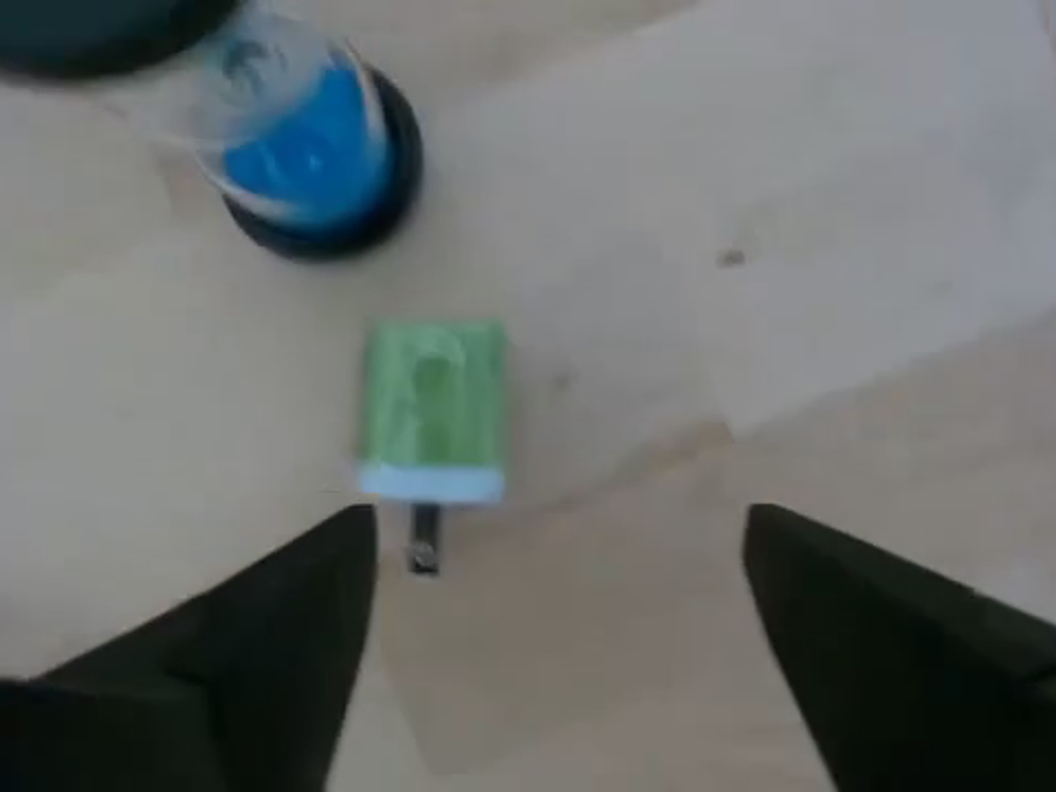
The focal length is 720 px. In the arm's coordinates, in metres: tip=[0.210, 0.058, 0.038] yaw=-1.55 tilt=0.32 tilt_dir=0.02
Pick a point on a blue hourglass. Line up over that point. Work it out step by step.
Blue hourglass: at (311, 152)
Going straight down, the gripper lands at: (540, 485)
Offset right in the image ≈ -0.044 m
Offset up in the image ≈ 0.065 m
Image right, in the arm's axes = (cos(yaw), sin(yaw)) = (cos(-1.55), sin(-1.55)) = (0.021, -1.000)
Image up, in the arm's axes = (-sin(yaw), cos(yaw)) = (1.000, 0.021)
Move = offset right × image right + offset up × image up = -0.044 × (0.021, -1.000) + 0.065 × (1.000, 0.021) = (0.064, 0.045) m
New position = tip + move = (0.210, 0.058) + (0.064, 0.045) = (0.274, 0.103) m
Distance to move = √(0.064² + 0.045²) = 0.078 m
Lined up before moving (within 0.02 m)? 0.078 ≥ 0.02, so no
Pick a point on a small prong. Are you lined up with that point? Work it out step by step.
Small prong: at (425, 537)
Going straight down, the gripper lands at: (540, 485)
Offset right in the image ≈ -0.024 m
Offset up in the image ≈ -0.011 m
Image right, in the arm's axes = (cos(yaw), sin(yaw)) = (cos(-1.55), sin(-1.55)) = (0.021, -1.000)
Image up, in the arm's axes = (-sin(yaw), cos(yaw)) = (1.000, 0.021)
Move = offset right × image right + offset up × image up = -0.024 × (0.021, -1.000) + (-0.011) × (1.000, 0.021) = (-0.012, 0.024) m
New position = tip + move = (0.210, 0.058) + (-0.012, 0.024) = (0.198, 0.082) m
Distance to move = √((-0.012)² + 0.024²) = 0.027 m
Lined up (within 0.02 m)? 0.027 ≥ 0.02, so no
